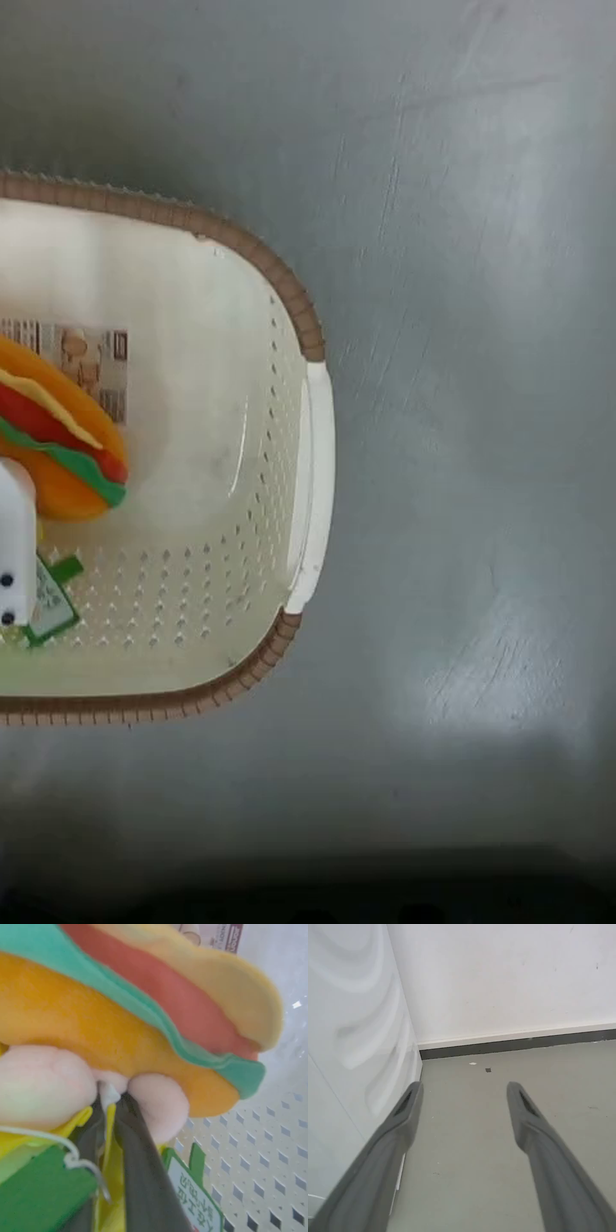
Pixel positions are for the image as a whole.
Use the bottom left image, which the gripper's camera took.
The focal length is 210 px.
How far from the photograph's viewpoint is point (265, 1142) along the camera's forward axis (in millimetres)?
155

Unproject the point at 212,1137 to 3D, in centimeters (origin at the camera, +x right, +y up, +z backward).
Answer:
(4.0, -4.2, -15.8)

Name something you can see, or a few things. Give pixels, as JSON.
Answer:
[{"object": "plush toy", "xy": [48, 1013]}, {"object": "green paper tag", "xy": [31, 1193]}]

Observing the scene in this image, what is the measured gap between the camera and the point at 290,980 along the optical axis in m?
0.15

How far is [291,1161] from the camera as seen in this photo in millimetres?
144

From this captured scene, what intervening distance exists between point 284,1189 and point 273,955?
0.14 m

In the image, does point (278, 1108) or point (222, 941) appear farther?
point (278, 1108)

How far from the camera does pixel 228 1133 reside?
16.1 cm

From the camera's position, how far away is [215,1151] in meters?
0.15

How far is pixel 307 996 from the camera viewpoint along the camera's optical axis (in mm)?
152

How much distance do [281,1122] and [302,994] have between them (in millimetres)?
88

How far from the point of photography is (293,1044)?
16.8 cm

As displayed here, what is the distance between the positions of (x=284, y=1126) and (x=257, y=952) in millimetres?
115

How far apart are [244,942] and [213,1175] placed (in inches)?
5.65

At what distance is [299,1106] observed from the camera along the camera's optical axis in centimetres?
16.3

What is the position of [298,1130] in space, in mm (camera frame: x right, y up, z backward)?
(95, -35, -155)

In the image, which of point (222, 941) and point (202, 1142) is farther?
point (202, 1142)
